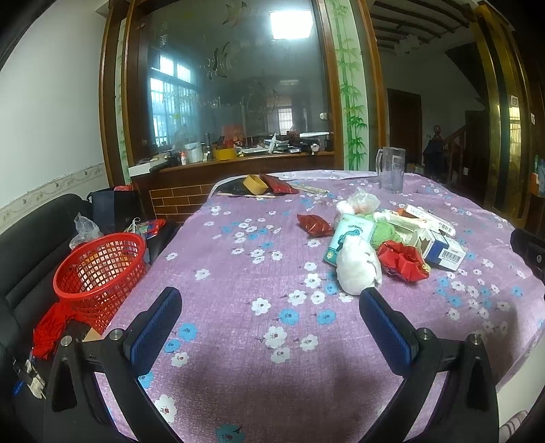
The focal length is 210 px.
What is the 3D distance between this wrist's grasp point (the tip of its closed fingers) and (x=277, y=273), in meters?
0.161

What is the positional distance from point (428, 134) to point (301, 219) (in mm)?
5153

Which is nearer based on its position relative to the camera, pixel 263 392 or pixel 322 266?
pixel 263 392

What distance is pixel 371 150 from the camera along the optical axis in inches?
41.91

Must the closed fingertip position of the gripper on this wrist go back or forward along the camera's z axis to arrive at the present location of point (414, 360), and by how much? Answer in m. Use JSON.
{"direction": "back", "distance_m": 0.079}

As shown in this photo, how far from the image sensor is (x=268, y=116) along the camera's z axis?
41.54 inches

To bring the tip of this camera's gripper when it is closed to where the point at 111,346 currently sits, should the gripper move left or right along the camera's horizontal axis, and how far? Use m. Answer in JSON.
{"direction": "left", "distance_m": 0.059}

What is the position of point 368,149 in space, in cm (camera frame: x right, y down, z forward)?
(57.6, -46.5, 108.7)

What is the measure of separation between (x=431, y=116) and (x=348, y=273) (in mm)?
5446

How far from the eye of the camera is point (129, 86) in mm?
888

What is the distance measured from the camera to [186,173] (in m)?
1.038

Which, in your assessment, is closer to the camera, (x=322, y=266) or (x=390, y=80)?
(x=322, y=266)

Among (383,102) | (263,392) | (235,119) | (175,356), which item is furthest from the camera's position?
(235,119)

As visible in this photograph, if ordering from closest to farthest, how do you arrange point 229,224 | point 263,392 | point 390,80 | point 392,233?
point 263,392 < point 392,233 < point 229,224 < point 390,80

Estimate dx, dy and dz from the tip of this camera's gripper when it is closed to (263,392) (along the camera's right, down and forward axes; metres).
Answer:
(-0.006, 0.100, 0.003)

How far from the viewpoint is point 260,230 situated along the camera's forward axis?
16.42 inches

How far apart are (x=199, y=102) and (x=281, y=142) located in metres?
0.580

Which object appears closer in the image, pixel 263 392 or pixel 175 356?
pixel 263 392

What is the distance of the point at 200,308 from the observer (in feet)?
0.759

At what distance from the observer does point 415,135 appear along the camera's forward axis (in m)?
3.556

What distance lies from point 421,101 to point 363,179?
15.871 ft

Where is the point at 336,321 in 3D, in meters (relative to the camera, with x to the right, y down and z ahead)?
(0.070, 0.100, 0.201)

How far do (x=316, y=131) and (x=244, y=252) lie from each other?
982 millimetres

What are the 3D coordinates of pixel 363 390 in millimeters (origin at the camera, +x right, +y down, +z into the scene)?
(77, 134, 122)

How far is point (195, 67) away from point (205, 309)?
4.405 feet

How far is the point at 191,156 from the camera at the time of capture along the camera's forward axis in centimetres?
105.0

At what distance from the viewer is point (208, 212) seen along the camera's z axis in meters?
0.521
